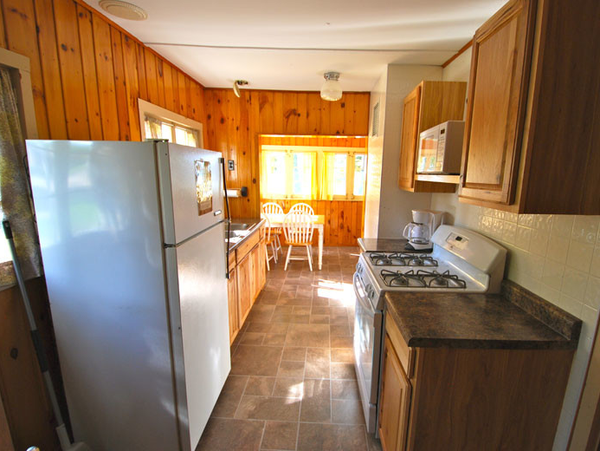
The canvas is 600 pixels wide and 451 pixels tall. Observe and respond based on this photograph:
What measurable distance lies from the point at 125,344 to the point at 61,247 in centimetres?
52

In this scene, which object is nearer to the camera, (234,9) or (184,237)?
(184,237)

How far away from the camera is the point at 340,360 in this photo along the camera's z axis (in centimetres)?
225

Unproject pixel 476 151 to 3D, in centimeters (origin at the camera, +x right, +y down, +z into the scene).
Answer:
(81, -34, 123)

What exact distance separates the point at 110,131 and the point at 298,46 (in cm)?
157

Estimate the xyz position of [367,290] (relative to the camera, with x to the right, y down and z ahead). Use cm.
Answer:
(41, 39, 164)

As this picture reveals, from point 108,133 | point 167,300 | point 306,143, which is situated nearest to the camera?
point 167,300

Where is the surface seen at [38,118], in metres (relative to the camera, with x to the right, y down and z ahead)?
(-1.30, -0.53, 1.48)

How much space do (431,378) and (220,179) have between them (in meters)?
1.57

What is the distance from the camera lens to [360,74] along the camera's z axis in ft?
9.62

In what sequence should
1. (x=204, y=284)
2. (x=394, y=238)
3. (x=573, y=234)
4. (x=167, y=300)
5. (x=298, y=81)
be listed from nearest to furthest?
(x=573, y=234)
(x=167, y=300)
(x=204, y=284)
(x=394, y=238)
(x=298, y=81)

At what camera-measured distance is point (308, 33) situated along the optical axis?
6.81ft

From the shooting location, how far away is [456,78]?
2238 millimetres

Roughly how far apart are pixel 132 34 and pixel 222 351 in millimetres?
2414

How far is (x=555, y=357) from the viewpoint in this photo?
1.00 metres

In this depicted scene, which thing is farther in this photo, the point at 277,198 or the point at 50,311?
the point at 277,198

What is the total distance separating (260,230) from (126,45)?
6.72 ft

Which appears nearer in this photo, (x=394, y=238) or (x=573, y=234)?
(x=573, y=234)

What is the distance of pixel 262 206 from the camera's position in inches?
206

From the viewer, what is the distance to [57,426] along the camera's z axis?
1481 millimetres

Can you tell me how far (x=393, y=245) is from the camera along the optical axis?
7.72ft

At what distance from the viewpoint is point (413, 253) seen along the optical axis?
2.09m

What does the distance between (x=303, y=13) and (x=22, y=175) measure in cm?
176
